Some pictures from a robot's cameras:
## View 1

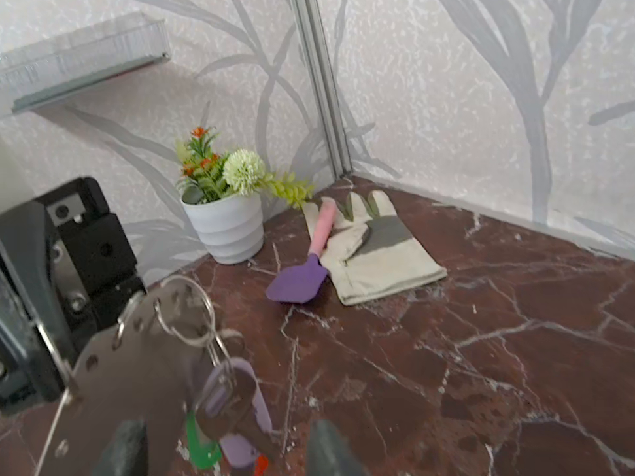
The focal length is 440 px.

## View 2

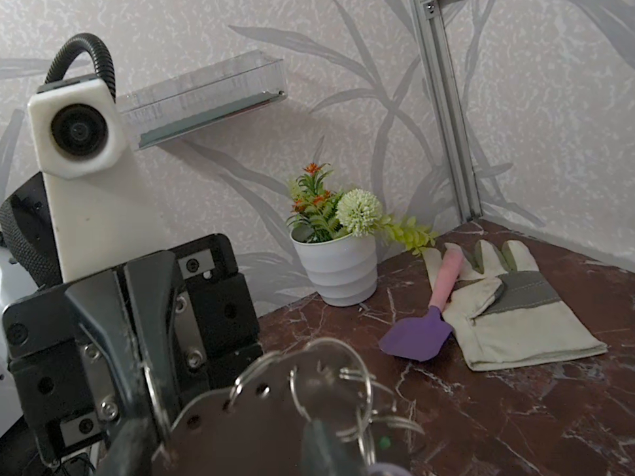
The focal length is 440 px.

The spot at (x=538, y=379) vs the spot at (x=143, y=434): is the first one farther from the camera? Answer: yes
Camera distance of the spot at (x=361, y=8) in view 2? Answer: The camera is 77.6 centimetres from the spot at (x=361, y=8) in view 2.
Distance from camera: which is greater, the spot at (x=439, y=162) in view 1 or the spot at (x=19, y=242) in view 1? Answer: That would be the spot at (x=439, y=162) in view 1.
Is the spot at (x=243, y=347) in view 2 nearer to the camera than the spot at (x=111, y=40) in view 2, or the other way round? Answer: The spot at (x=243, y=347) in view 2, by the look of it.
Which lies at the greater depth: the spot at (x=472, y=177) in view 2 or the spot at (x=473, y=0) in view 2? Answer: That would be the spot at (x=472, y=177) in view 2.
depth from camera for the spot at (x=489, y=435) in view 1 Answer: It's 42.4 centimetres away.
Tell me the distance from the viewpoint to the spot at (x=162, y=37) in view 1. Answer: 59.5 centimetres from the camera.
